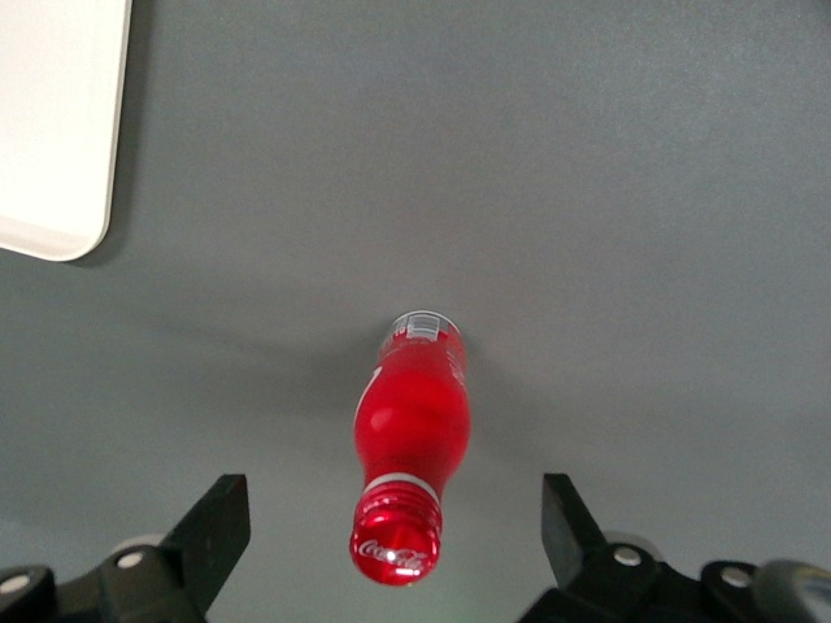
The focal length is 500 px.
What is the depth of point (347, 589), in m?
0.38
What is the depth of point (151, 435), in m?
0.35
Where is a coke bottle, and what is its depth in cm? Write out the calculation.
Position in the image: (409, 434)
Endpoints: (356, 446), (465, 451)
Apparent span = √((465 - 356)² + (451 - 446)²) = 109 px
Physical span ≈ 4.5 cm
Depth = focal length × physical span / apparent span = 500 × 4.5 / 109 = 20.6 cm
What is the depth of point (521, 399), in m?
0.34
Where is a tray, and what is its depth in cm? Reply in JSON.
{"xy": [59, 130], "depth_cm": 29.4}
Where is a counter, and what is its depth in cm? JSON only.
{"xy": [623, 195], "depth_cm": 30.0}
